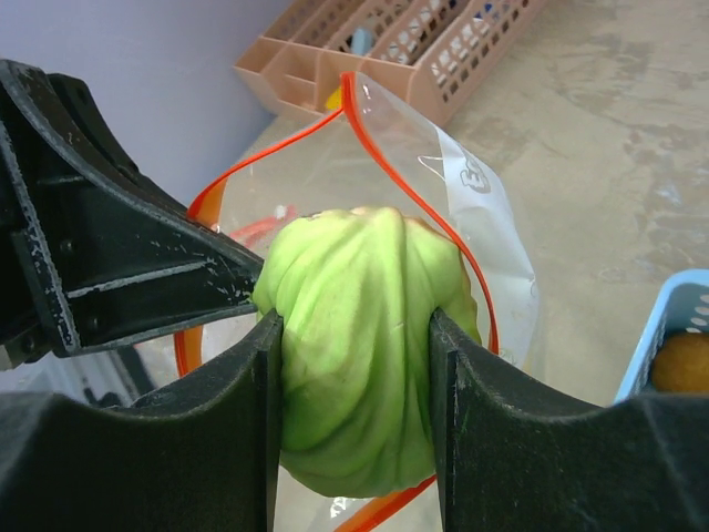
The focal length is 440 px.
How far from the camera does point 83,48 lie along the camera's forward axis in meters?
0.522

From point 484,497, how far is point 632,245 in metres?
0.355

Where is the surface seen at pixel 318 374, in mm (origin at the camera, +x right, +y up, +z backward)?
(-12, -27, -116)

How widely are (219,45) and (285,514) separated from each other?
2.000 feet

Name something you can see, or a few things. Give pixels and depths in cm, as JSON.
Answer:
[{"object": "orange fruit", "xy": [681, 359], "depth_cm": 26.9}]

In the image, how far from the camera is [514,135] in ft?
1.523

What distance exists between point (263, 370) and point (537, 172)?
1.330 ft

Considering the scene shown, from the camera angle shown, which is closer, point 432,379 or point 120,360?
point 432,379

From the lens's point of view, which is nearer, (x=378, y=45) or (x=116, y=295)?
(x=116, y=295)

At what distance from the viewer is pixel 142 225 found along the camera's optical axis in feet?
0.523

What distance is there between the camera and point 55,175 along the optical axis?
147mm

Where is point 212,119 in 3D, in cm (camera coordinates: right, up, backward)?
(-22.9, 23.4, -66.3)

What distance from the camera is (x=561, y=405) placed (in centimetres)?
6.9

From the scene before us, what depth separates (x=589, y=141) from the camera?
42.2 centimetres

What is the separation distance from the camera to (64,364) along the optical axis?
0.606 metres

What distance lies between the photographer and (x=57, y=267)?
14.7cm

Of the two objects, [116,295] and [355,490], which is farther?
[116,295]

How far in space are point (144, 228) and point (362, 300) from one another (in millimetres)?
92
